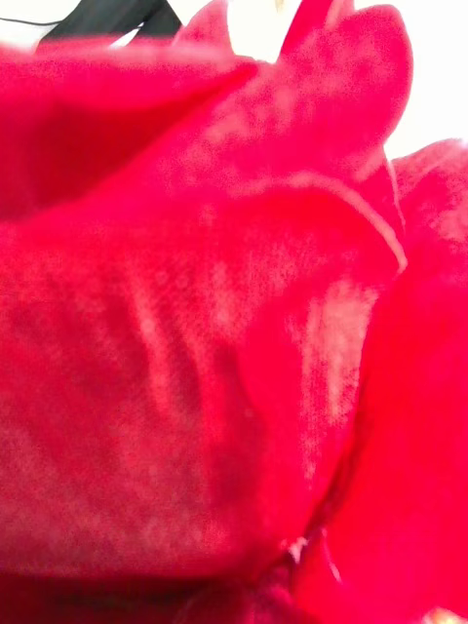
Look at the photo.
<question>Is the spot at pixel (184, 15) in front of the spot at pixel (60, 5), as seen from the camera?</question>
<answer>yes</answer>
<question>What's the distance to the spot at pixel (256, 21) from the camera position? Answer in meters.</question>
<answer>1.90</answer>
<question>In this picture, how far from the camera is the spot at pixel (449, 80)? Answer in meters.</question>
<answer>1.60</answer>
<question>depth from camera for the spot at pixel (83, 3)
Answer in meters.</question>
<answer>1.46</answer>
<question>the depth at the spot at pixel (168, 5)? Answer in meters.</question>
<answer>1.39</answer>
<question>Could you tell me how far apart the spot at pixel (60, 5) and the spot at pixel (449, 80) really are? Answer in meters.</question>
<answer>1.67</answer>
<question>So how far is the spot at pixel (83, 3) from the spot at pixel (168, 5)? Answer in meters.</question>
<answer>0.35</answer>
